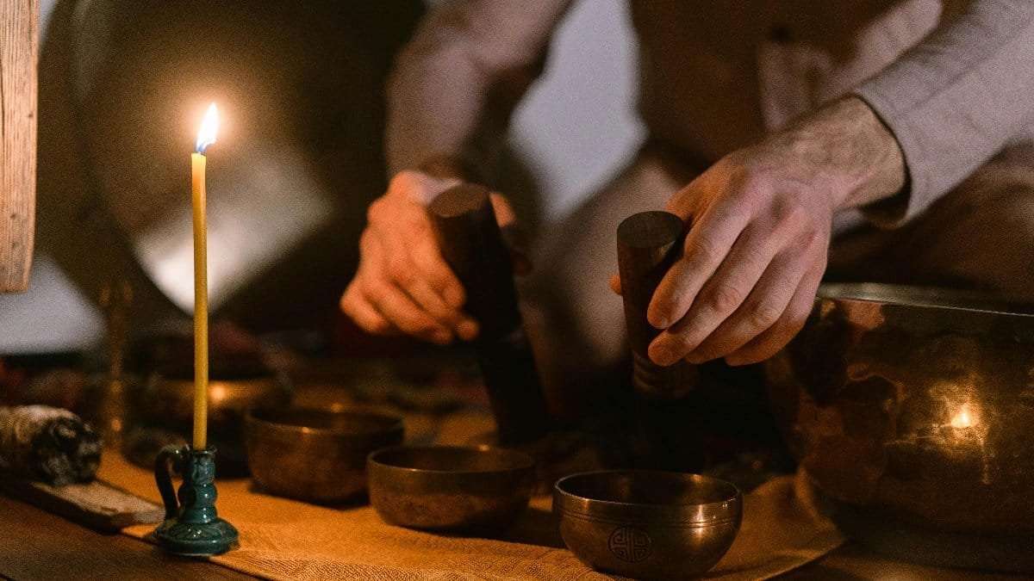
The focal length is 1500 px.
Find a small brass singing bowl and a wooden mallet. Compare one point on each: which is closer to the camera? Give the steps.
Small brass singing bowl: pixel (648, 522), depth: about 89.5 cm
Wooden mallet: pixel (492, 310), depth: about 111.8 cm
Comparison: 89.5 < 111.8
Answer: small brass singing bowl
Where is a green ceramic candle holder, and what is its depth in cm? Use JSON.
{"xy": [190, 504], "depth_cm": 95.4}
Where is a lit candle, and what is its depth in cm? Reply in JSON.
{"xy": [200, 274], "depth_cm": 90.8}
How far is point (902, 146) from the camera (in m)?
1.060
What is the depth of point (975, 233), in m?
1.304
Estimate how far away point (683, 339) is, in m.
0.913
